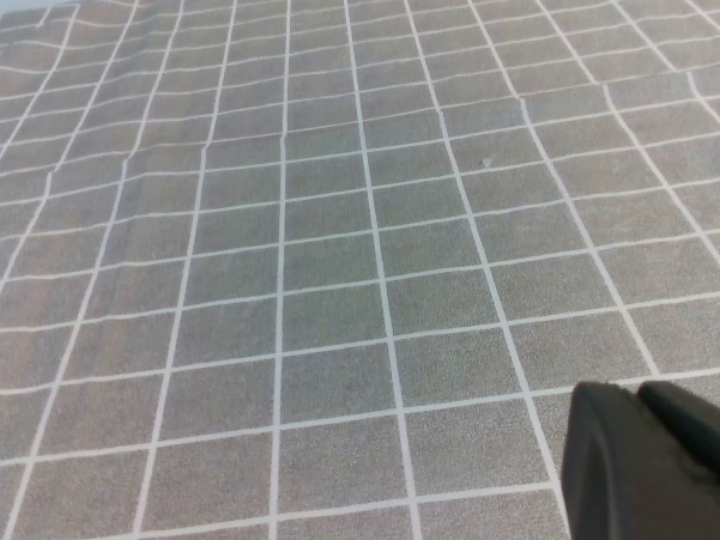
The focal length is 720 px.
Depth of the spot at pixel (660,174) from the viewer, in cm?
approximately 39.9 centimetres
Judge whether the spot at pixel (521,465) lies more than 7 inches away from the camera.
yes
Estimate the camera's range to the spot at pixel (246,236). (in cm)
approximately 39.0 centimetres
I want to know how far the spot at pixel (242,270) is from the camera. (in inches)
approximately 14.5 inches
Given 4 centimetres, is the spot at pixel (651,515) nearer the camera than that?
no
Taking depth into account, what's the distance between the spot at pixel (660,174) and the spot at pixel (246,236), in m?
approximately 0.226 metres
